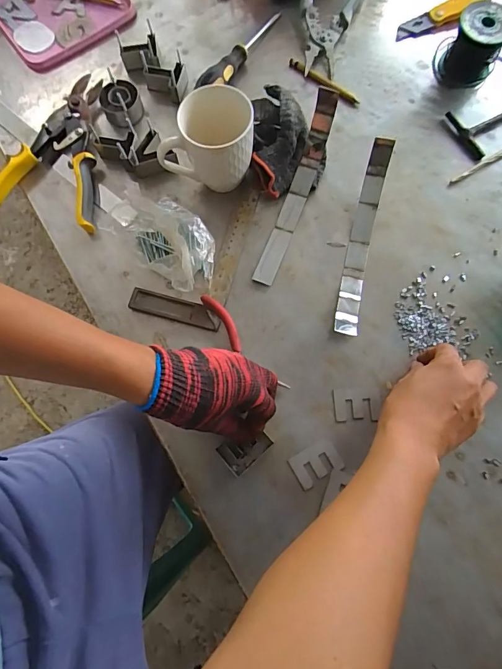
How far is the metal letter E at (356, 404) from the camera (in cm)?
45.5
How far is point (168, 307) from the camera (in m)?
0.482
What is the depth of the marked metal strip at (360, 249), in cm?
48.3
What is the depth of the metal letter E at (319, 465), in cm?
44.1
